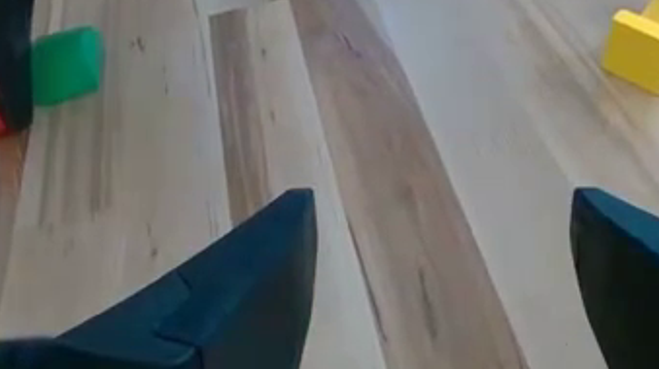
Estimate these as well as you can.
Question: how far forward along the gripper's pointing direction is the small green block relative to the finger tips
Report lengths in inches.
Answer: 7.6

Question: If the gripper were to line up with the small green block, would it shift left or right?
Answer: left

